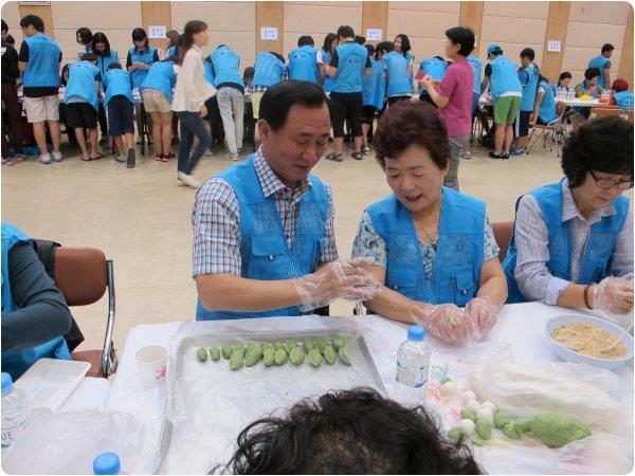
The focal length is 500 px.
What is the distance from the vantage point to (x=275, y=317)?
60.2 inches

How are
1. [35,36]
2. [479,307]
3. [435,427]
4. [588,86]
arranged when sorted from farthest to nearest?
[588,86] > [35,36] > [479,307] > [435,427]

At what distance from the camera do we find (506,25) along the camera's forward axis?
1014 cm

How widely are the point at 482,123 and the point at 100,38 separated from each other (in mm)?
5527

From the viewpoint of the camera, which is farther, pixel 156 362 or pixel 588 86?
pixel 588 86

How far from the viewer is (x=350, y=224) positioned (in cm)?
423

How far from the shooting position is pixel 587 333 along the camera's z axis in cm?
147

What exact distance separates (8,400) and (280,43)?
370 inches

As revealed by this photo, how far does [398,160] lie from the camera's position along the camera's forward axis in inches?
62.4

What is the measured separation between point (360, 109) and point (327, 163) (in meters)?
0.81

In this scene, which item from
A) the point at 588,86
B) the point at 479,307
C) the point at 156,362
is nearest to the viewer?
the point at 156,362

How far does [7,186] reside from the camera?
5.05 m

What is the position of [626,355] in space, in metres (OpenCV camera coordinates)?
(0.84, 0.32, 1.37)

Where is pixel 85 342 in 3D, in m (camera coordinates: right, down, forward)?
(-1.20, 0.54, 2.61)

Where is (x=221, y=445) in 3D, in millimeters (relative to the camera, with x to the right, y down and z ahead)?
(-204, 443, 1074)

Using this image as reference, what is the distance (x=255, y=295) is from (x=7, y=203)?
4.12m

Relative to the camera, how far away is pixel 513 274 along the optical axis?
6.21ft

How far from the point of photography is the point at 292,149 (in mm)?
1536

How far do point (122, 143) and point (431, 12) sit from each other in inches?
266

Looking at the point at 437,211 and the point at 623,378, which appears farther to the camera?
the point at 437,211

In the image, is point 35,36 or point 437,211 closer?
point 437,211

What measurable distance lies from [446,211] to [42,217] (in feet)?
12.4

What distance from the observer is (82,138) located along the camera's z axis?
5996mm
